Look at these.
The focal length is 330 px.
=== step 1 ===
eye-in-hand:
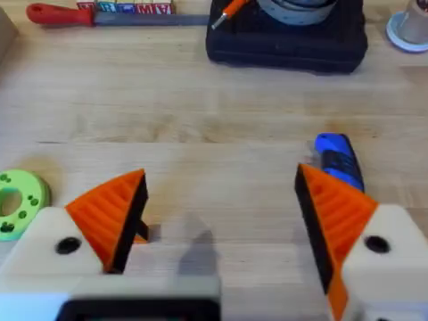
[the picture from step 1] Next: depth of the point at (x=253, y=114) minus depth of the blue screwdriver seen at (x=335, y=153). Along the depth axis, the point at (x=253, y=114) lies beyond the blue screwdriver seen at (x=335, y=153) by 2.5 in.
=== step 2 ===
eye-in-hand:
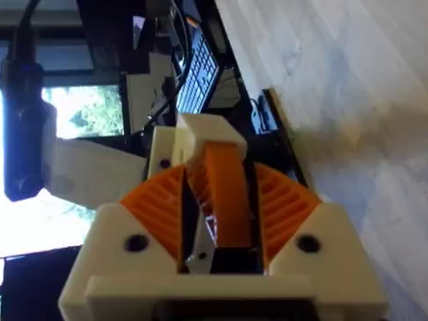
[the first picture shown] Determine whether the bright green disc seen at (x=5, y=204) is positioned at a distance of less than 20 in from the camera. yes
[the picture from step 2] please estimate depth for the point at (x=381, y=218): The depth at the point at (x=381, y=218) is 11.0 in.
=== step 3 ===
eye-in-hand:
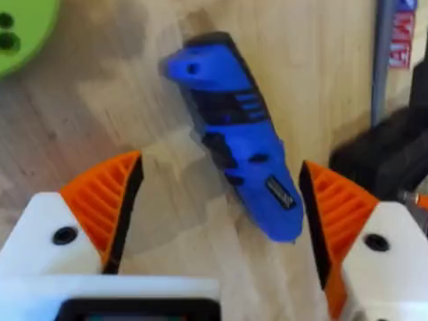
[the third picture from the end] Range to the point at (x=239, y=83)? The distance between the camera and the point at (x=239, y=83) comes out to 19.6 in.
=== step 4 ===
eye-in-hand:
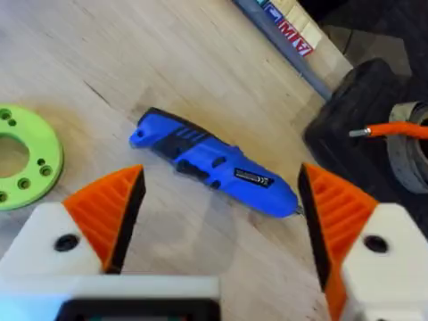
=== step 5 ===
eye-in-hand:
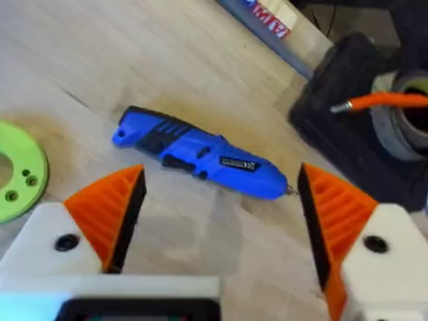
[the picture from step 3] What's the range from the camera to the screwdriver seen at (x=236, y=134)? Measured from the camera, the screwdriver seen at (x=236, y=134) is 8.4 in away.
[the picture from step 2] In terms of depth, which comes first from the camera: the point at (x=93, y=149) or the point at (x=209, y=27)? Comparing how far the point at (x=93, y=149) and the point at (x=209, y=27) are from the camera, the nearer is the point at (x=93, y=149).
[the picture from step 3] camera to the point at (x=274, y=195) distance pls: The photo places the point at (x=274, y=195) at a depth of 9.9 in.
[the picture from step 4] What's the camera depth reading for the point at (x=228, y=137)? Looking through the camera, the point at (x=228, y=137) is about 15.4 in away.
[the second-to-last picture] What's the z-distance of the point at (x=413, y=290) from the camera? The point at (x=413, y=290) sits 3.6 in from the camera.
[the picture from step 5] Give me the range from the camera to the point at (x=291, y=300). Looking through the camera, the point at (x=291, y=300) is about 15.8 in away.
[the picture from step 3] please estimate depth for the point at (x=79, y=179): The photo places the point at (x=79, y=179) at a depth of 5.8 in.
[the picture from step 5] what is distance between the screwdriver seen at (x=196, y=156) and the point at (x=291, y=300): The distance separating the screwdriver seen at (x=196, y=156) and the point at (x=291, y=300) is roughly 8.6 in.
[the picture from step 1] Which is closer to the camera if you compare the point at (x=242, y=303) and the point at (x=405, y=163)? Of the point at (x=242, y=303) and the point at (x=405, y=163), the one in front from the camera's view is the point at (x=242, y=303).
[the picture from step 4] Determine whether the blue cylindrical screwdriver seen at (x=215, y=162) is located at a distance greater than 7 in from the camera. yes
